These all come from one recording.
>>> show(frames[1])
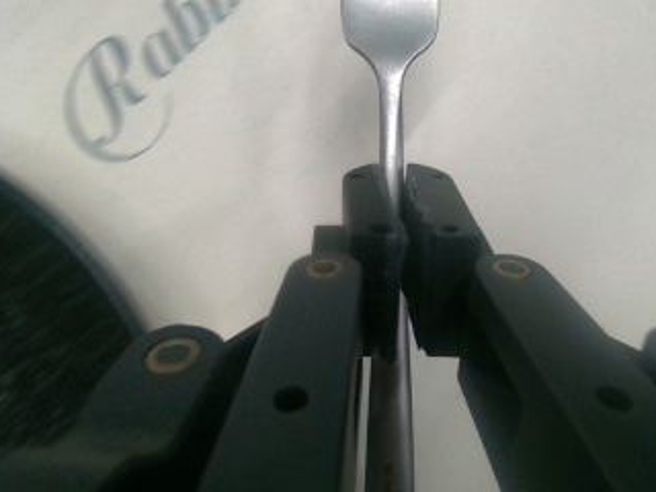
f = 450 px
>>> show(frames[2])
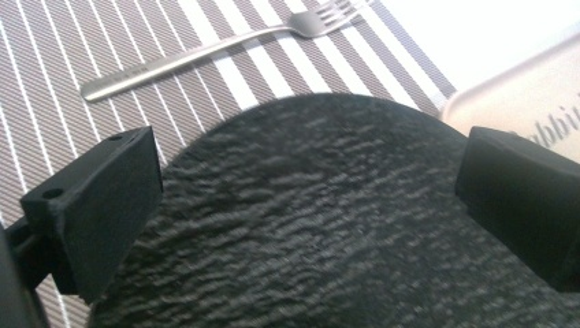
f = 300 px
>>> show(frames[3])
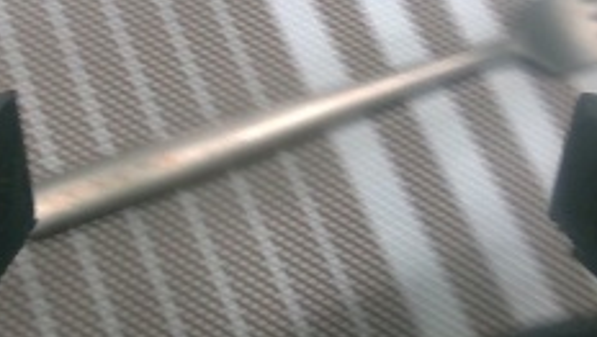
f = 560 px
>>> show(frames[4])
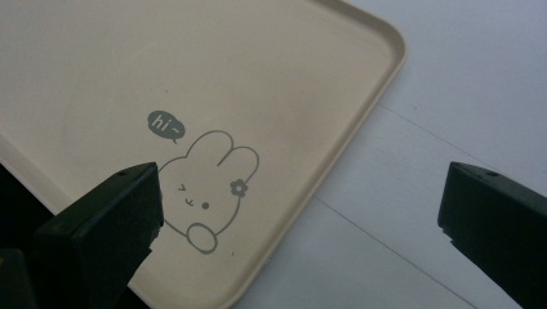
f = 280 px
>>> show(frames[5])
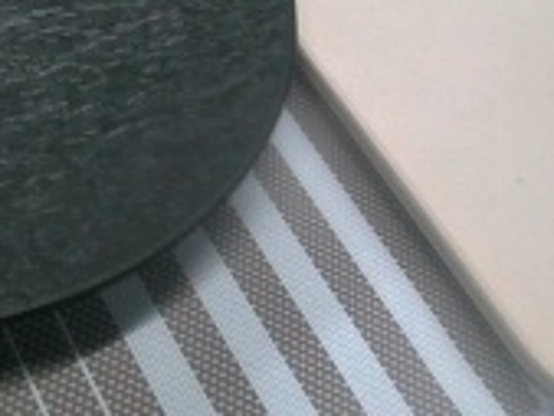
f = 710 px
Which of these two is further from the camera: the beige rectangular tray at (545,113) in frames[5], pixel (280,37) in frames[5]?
The beige rectangular tray at (545,113) in frames[5].
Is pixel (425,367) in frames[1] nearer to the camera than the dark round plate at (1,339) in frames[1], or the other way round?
The dark round plate at (1,339) in frames[1].
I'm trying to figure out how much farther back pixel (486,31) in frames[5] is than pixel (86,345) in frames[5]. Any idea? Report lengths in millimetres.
81 millimetres.
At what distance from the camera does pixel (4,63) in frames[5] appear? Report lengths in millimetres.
187 millimetres.
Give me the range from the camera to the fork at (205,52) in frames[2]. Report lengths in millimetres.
187 millimetres.
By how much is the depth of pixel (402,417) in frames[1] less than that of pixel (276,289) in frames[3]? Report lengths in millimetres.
35 millimetres.
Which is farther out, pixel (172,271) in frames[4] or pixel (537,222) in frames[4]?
Pixel (172,271) in frames[4].
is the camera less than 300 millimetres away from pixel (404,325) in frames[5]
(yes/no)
Yes.
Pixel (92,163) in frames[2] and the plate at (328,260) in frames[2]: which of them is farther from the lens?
The plate at (328,260) in frames[2].
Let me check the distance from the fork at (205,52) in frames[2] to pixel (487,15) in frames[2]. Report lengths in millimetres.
211 millimetres.
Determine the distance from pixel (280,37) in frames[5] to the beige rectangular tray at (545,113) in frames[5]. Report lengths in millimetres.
97 millimetres.
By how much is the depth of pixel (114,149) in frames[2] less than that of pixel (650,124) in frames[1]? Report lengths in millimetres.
79 millimetres.
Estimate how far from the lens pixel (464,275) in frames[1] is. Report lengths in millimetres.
83 millimetres.
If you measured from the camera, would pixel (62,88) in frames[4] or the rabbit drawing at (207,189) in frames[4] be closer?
The rabbit drawing at (207,189) in frames[4].
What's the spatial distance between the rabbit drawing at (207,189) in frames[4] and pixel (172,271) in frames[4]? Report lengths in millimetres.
51 millimetres.
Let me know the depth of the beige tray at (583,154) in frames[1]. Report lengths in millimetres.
147 millimetres.
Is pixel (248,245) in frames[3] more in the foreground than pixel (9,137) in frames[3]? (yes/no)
No.
